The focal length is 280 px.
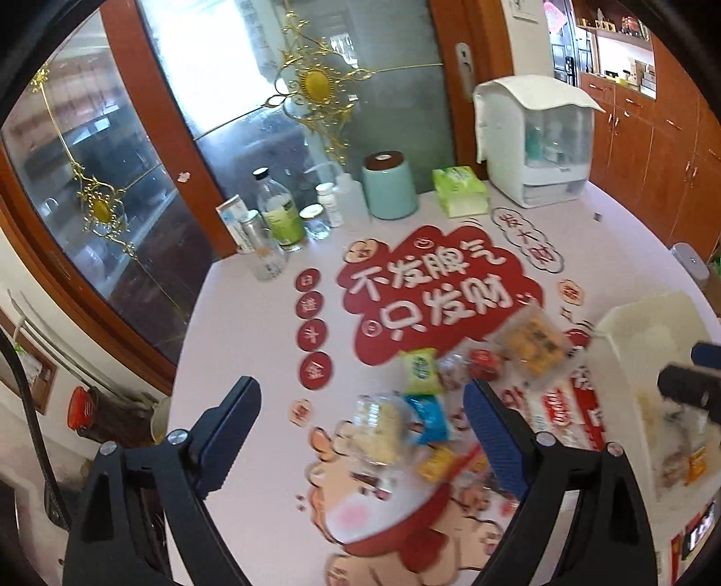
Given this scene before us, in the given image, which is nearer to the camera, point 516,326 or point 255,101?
point 516,326

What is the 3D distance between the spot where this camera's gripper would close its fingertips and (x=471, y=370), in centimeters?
22.9

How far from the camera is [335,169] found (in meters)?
0.558

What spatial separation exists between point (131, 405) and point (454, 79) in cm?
181.8

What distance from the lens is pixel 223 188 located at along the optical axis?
56.7 centimetres

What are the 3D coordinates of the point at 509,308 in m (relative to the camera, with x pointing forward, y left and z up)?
(0.381, -0.231, -0.004)

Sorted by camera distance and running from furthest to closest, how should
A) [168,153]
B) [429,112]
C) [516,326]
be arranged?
[429,112], [168,153], [516,326]

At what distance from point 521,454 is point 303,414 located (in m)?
0.337

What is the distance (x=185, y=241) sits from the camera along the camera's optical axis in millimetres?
1488

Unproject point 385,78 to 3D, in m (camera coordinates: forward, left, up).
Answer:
(0.454, -0.059, 0.496)

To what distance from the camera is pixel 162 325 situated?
1038mm

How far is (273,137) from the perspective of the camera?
50.9 centimetres

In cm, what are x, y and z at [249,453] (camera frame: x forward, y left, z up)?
(33.2, 15.5, -21.0)

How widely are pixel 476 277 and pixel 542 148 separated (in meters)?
0.339

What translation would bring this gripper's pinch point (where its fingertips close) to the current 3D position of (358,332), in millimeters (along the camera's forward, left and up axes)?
(294, 0, -6)

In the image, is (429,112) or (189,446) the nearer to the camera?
(189,446)

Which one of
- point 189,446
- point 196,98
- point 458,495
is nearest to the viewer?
point 189,446

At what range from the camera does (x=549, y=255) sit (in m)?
0.421

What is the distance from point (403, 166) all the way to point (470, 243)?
207 mm

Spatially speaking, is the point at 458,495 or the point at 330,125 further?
the point at 330,125

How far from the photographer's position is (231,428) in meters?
0.082

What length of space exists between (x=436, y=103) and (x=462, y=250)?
14.89 inches

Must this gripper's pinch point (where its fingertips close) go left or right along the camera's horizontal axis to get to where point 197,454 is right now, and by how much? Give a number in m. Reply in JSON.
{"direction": "left", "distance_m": 0.047}

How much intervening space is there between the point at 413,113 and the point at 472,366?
56.7cm

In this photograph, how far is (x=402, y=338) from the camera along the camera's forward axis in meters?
0.397

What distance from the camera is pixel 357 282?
1.618 ft

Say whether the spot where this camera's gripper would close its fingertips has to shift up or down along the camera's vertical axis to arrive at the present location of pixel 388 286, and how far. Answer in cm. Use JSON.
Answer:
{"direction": "up", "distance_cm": 6.7}
